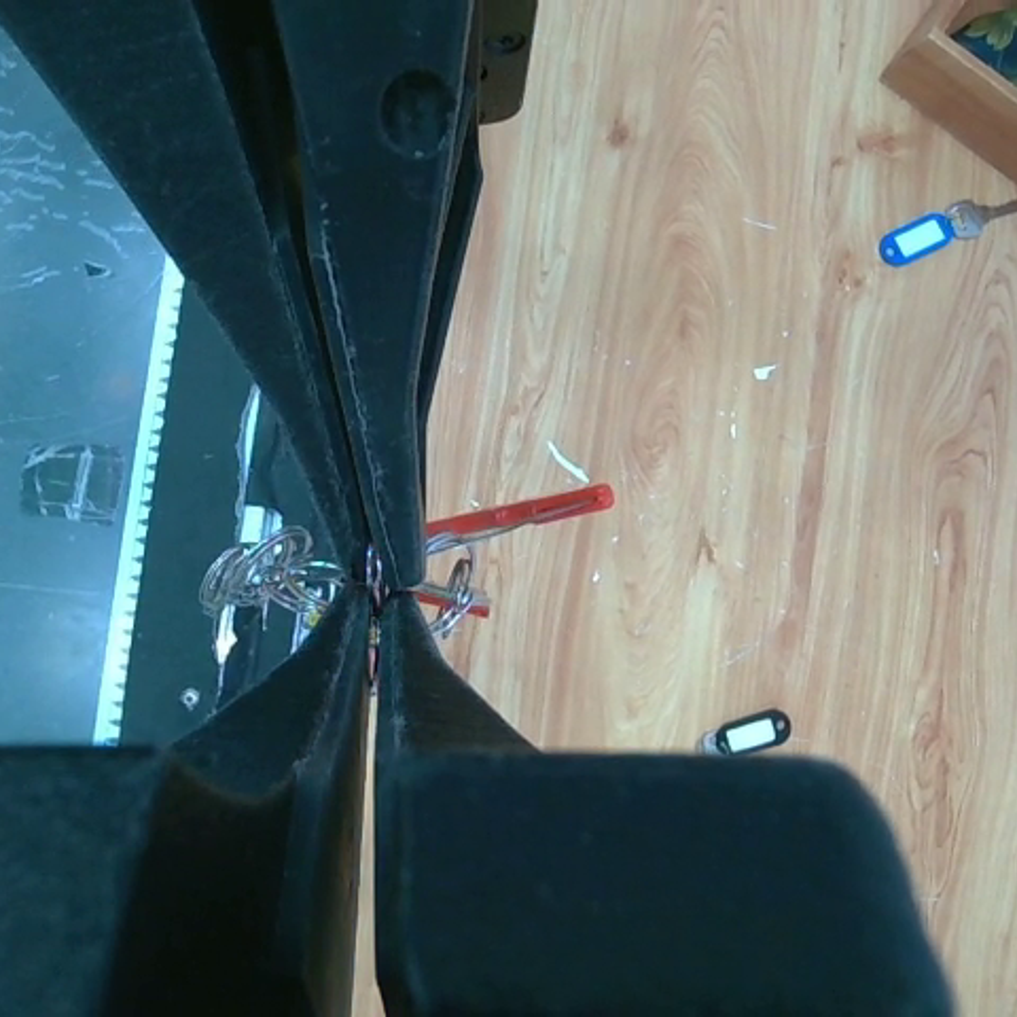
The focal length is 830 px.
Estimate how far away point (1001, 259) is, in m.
0.52
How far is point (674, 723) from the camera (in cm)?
50.4
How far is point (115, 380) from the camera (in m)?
0.49
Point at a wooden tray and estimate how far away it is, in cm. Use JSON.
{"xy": [954, 90], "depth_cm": 49.7}
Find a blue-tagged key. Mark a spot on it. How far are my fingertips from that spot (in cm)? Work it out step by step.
Where the fingertips would meet: at (377, 612), depth ≈ 14.9 cm
Blue-tagged key: at (924, 234), depth ≈ 51.8 cm
Ahead = object depth - fingertip depth = 51.8 - 14.9 = 36.9 cm
Right of the fingertips ≈ 33.1 cm
Down from the fingertips ≈ -19.0 cm
Straight-line distance = √(ahead² + right² + down²) = √(36.9² + 33.1² + (-19.0)²) = 53.1 cm
